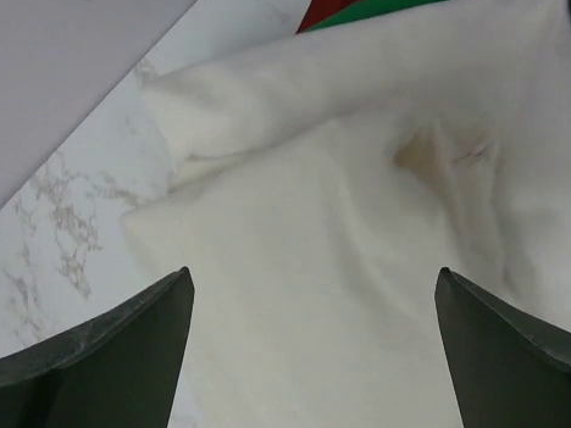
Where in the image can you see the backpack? The camera can't see the backpack from here.
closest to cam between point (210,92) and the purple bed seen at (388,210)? I can't answer that: there isn't a purple bed in the photo.
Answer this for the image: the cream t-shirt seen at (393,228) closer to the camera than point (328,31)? Yes.
